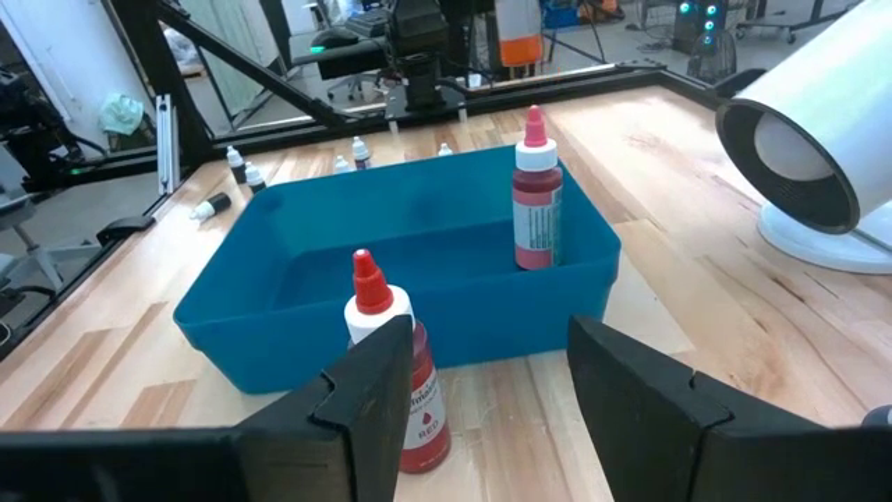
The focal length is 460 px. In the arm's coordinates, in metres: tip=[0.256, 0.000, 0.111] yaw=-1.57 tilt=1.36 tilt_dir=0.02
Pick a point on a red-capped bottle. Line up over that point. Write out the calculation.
Red-capped bottle: pixel (379, 301)
Where the gripper would land: below the image
Error right in the image ≈ -0.038 m
Error up in the image ≈ 0.051 m
Image right, in the arm's axes = (cos(yaw), sin(yaw)) = (cos(-1.57), sin(-1.57)) = (0.001, -1.000)
Image up, in the arm's axes = (-sin(yaw), cos(yaw)) = (1.000, 0.001)
Move = error right · image right + error up · image up = -0.038 · (0.001, -1.000) + 0.051 · (1.000, 0.001) = (0.051, 0.038) m
New position = tip + move = (0.256, 0.000) + (0.051, 0.038) = (0.307, 0.038) m
Length of the move = √(0.051² + 0.038²) = 0.064 m
Lined up already (within 0.02 m)? 0.064 ≥ 0.02, so no
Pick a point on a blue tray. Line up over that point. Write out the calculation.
Blue tray: pixel (423, 209)
Where the gripper would land: below the image
Error right in the image ≈ -0.042 m
Error up in the image ≈ 0.285 m
Image right, in the arm's axes = (cos(yaw), sin(yaw)) = (cos(-1.57), sin(-1.57)) = (0.001, -1.000)
Image up, in the arm's axes = (-sin(yaw), cos(yaw)) = (1.000, 0.001)
Move = error right · image right + error up · image up = -0.042 · (0.001, -1.000) + 0.285 · (1.000, 0.001) = (0.285, 0.042) m
New position = tip + move = (0.256, 0.000) + (0.285, 0.042) = (0.541, 0.042) m
Length of the move = √(0.285² + 0.042²) = 0.288 m
Lined up already (within 0.02 m)? 0.288 ≥ 0.02, so no
